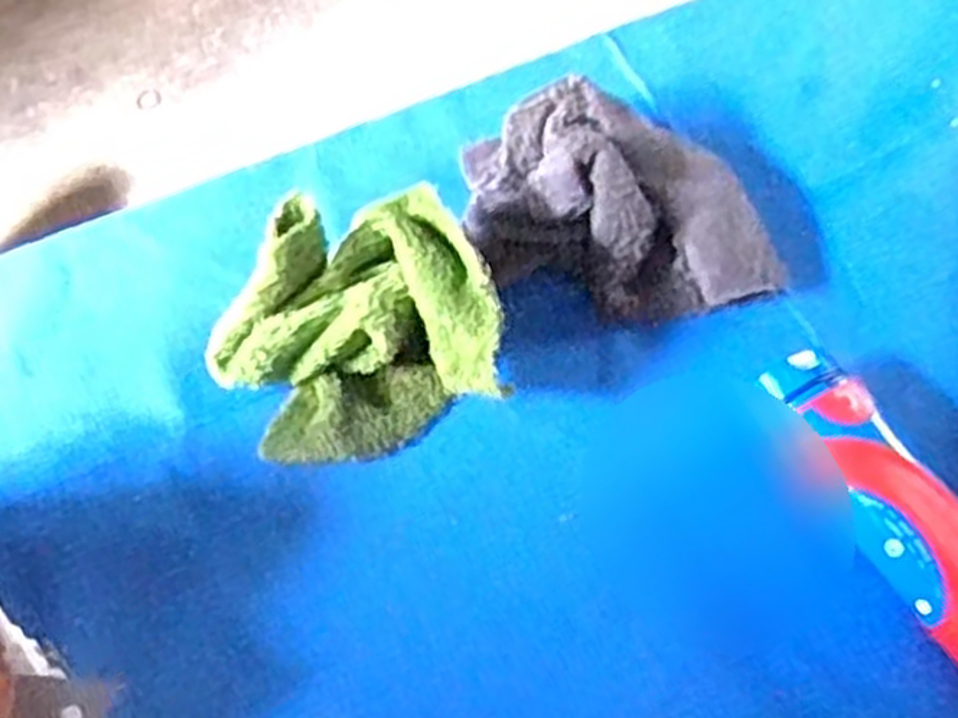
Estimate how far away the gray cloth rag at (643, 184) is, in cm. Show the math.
Endpoints: (503, 121), (788, 286)
Real size ~ 11.6 cm
Apparent size = sqrt((788 - 503)**2 + (286 - 121)**2) = 329 px
Focal length ~ 1030 px
Depth = focal length * real size / apparent size = 1030 * 11.6 / 329 = 36.3 cm
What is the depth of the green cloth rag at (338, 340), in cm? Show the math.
Endpoints: (212, 331), (503, 331)
Real size ~ 9.1 cm
Apparent size = 503 - 212 = 291 px
Depth = focal length * real size / apparent size = 1030 * 9.1 / 291 = 32.2 cm
